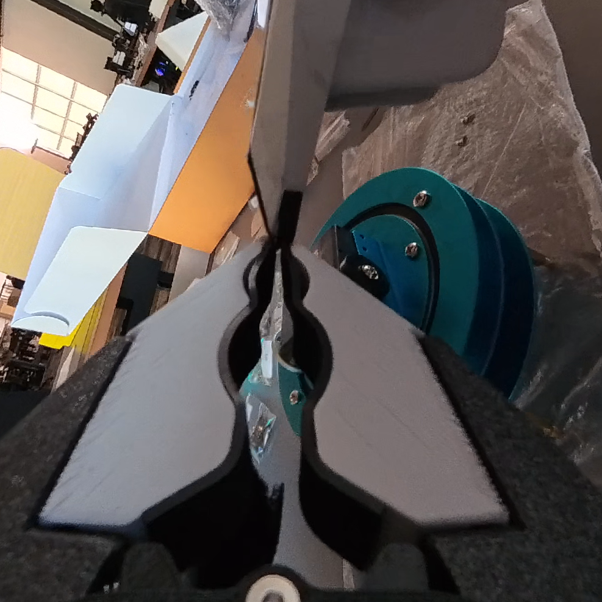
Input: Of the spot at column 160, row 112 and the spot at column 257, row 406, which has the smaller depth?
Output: spot at column 257, row 406
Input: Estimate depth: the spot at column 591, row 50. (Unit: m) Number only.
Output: 0.232
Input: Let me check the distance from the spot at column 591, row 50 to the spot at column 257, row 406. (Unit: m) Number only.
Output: 0.317
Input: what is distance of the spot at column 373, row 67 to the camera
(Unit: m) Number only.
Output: 0.122
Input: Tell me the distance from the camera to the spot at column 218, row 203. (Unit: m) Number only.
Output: 0.569
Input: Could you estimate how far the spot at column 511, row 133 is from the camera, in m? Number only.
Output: 0.258
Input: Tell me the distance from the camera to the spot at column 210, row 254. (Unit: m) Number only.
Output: 0.644
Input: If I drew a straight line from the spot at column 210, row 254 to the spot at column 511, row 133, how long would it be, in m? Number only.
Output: 0.452
